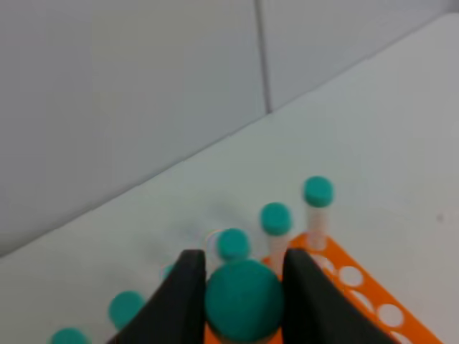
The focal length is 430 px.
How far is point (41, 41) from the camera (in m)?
0.329
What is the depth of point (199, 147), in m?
0.497
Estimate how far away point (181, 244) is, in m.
0.411
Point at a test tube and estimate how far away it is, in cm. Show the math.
Position in the image: (244, 302)
Endpoints: (205, 300), (283, 300)
Size in pixels = 283 − 205 = 78 px
Actual size ≈ 2.0 cm
Depth = focal length × actual size / size in pixels = 430 × 2.0 / 78 = 11.0 cm
